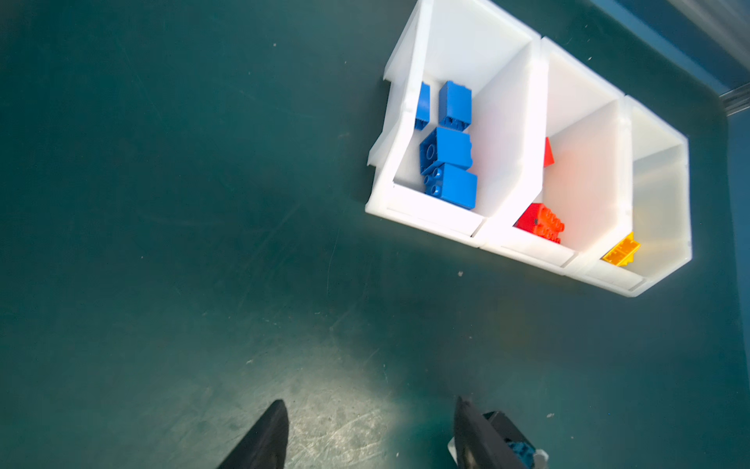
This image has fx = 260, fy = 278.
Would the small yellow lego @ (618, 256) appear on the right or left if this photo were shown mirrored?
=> Left
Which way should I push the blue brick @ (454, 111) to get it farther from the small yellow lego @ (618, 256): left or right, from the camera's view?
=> Left
